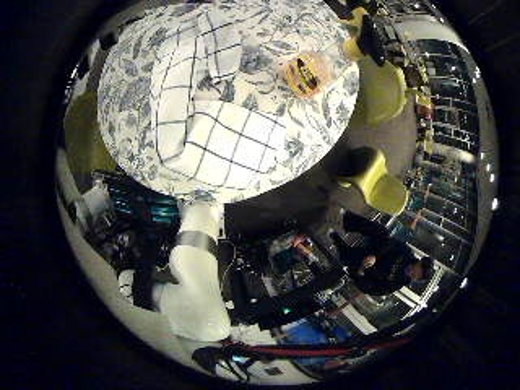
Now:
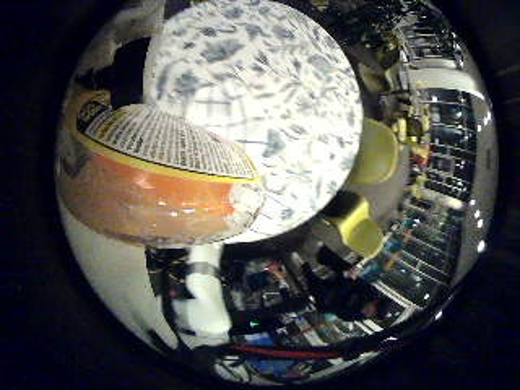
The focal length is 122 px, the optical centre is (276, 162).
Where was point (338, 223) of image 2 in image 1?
[357, 182]
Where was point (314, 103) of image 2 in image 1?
[292, 23]
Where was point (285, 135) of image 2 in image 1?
[266, 50]
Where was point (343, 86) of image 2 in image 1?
[321, 14]
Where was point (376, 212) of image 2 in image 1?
[392, 168]
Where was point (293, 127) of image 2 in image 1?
[273, 42]
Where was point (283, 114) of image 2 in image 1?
[259, 32]
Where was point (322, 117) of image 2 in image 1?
[306, 35]
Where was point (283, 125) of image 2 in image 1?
[261, 41]
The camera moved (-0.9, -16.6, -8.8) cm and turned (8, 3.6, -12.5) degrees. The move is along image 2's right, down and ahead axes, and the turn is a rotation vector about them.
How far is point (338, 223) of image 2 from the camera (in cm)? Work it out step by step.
Match in image 1: (357, 182)
Lens distortion: too large to triangulate
Depth by eye ~ 121.9 cm
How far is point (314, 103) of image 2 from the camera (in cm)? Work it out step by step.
Match in image 1: (292, 23)
Lens distortion: too large to triangulate
Depth by eye ~ 38.2 cm
